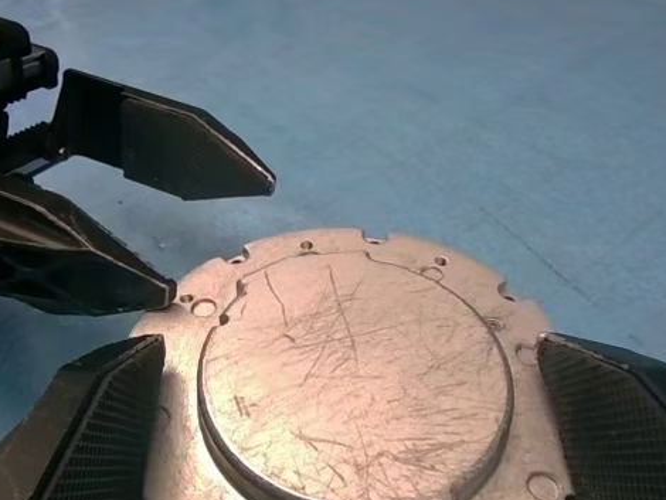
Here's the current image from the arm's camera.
Depth-wise, the scratched round grey metal lid seen at x=352, y=402 or the point at x=343, y=13: which comes first?
Options: the point at x=343, y=13 | the scratched round grey metal lid seen at x=352, y=402
the scratched round grey metal lid seen at x=352, y=402
Depth-wise, the point at x=447, y=177 or the point at x=104, y=370: which comes first?
Options: the point at x=104, y=370 | the point at x=447, y=177
the point at x=104, y=370
Depth-wise, the point at x=199, y=26 or the point at x=206, y=291: which comes first?
Options: the point at x=199, y=26 | the point at x=206, y=291
the point at x=206, y=291
Depth-wise, the point at x=362, y=383 or the point at x=547, y=88: which comes first?
Options: the point at x=362, y=383 | the point at x=547, y=88
the point at x=362, y=383
How far is the point at x=343, y=13 from the point at x=104, y=370?
Options: 179 mm | 99 mm | 325 mm
325 mm
